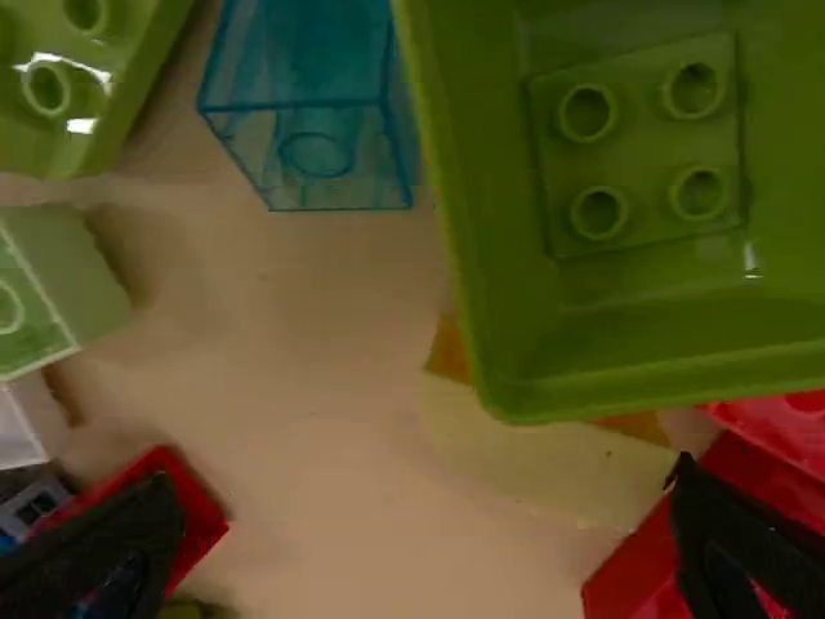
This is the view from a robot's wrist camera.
**Question:** If the red block at (634, 586) were nudged slightly to the right in the image, would the gap between it and the light green block at (65, 299) in the photo shrink?
**Answer:** no

**Question:** For the quickest grab of the red block at (634, 586), should the gripper parked at the right or left edge of the picture be used?
**Answer:** right

**Question:** With pixel x growing to the right, is the gripper's x-coordinate smaller or larger than the light green block at (65, 299)'s in the camera image?
**Answer:** larger

**Question:** Ranked by vertical place in the image, with rank 1 nearest the top edge, which of the light green block at (65, 299) or the red block at (634, 586) has the higher-numbered rank?
**Answer:** the red block

